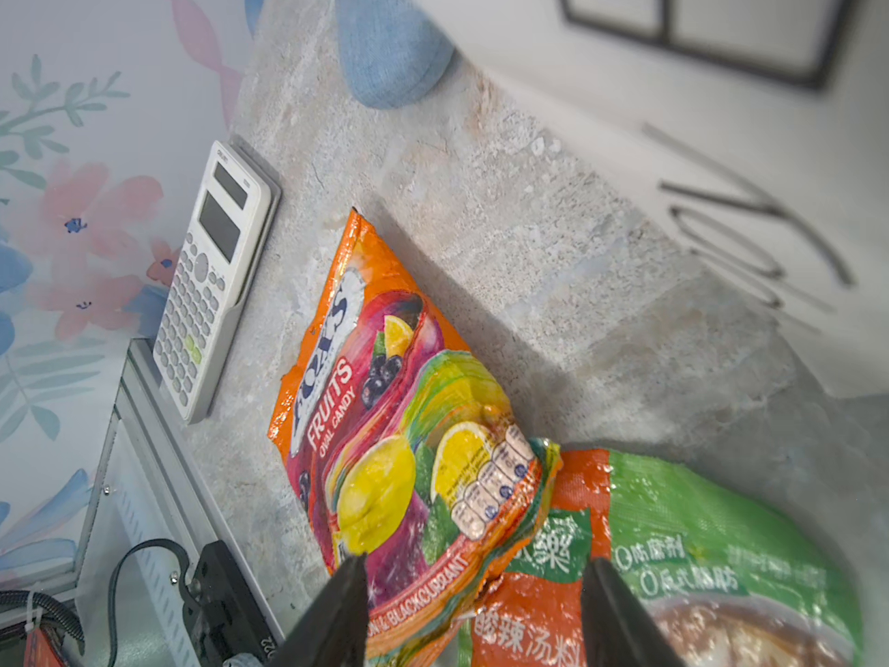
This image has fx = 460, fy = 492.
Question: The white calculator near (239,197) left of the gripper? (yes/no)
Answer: Yes

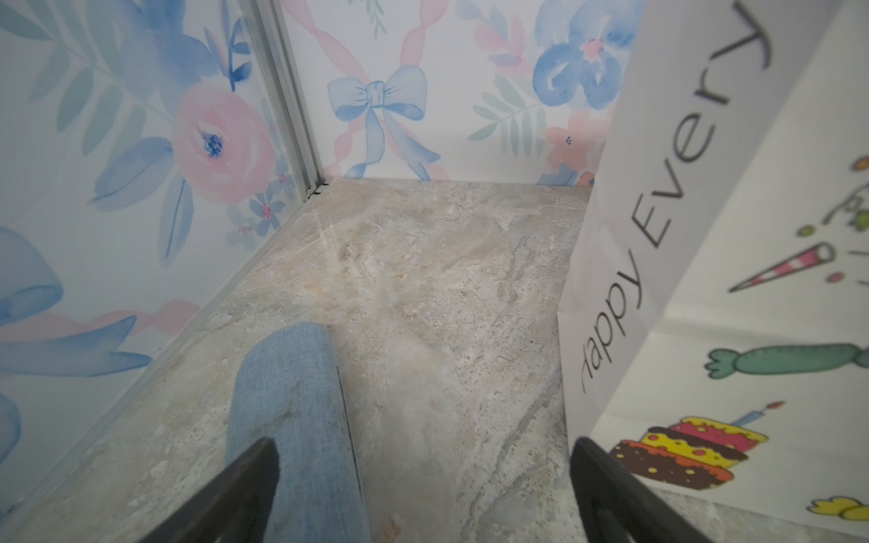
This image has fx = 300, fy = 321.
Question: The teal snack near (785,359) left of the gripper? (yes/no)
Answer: No

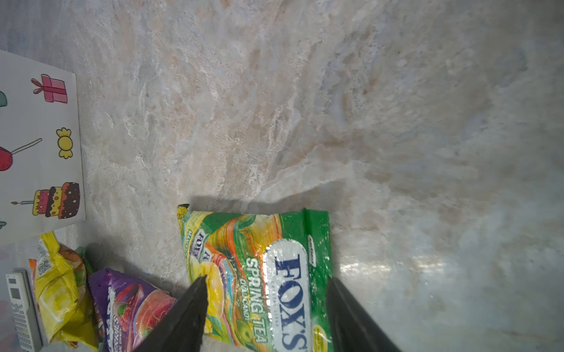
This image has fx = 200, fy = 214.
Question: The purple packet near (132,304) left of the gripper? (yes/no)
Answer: Yes

